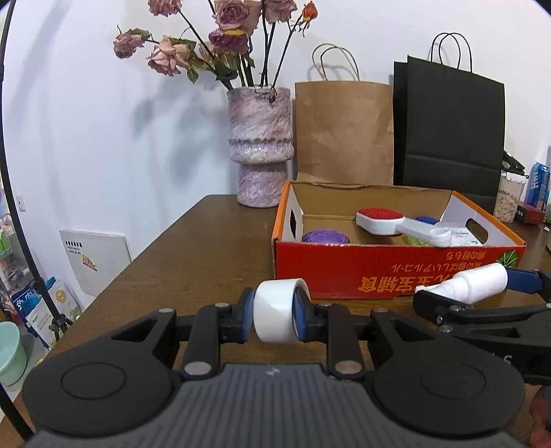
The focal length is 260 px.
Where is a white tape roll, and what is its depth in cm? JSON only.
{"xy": [277, 315], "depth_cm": 11.8}
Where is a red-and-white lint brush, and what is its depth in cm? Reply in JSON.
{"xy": [385, 220], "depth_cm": 32.3}
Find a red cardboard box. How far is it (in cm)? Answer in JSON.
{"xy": [378, 272], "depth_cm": 24.3}
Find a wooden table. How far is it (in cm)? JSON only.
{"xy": [193, 262], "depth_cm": 34.3}
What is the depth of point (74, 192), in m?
0.73
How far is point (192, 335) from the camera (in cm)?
7.5
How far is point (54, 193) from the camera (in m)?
0.75
